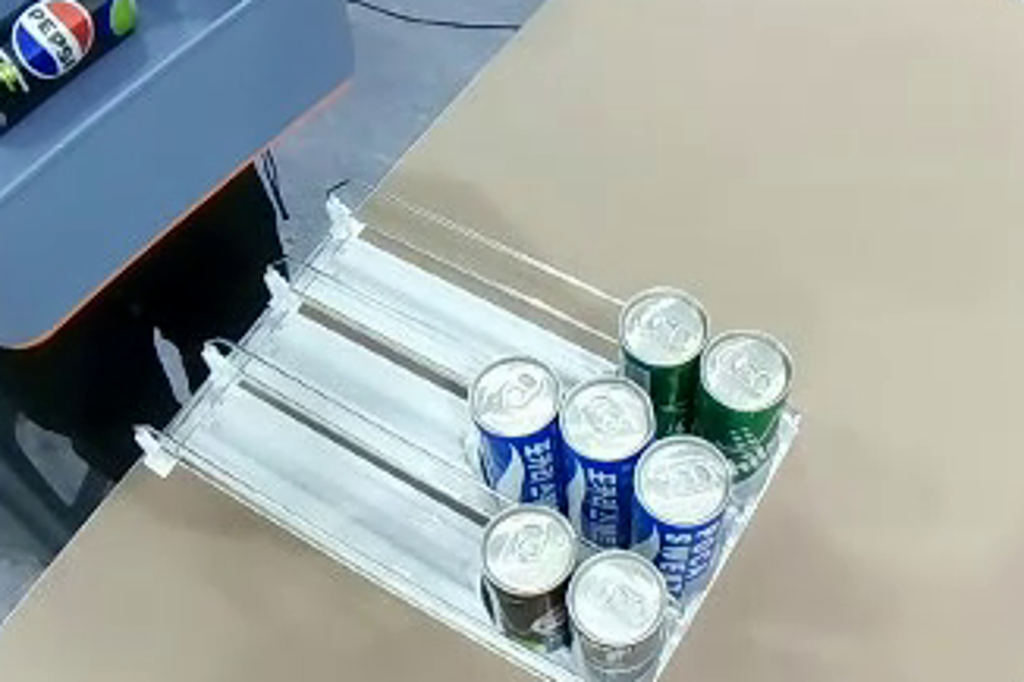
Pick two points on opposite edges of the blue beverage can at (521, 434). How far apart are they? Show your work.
Actual size ≈ 4.3 cm
Opposite edges: (480, 439), (558, 430)
Size in the image = sqrt((558 - 480)^2 + (439 - 430)^2) = 79 px
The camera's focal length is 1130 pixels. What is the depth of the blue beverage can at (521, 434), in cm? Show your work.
Distance from the camera = focal length * actual size / size in the image = 1130 * 4.3 / 79 = 61.5 cm
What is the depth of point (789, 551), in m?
0.70
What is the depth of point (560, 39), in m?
0.94
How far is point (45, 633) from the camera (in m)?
0.73
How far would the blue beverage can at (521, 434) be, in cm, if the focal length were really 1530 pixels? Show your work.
Distance from the camera = focal length * actual size / size in the image = 1530 * 4.3 / 79 = 83.3 cm
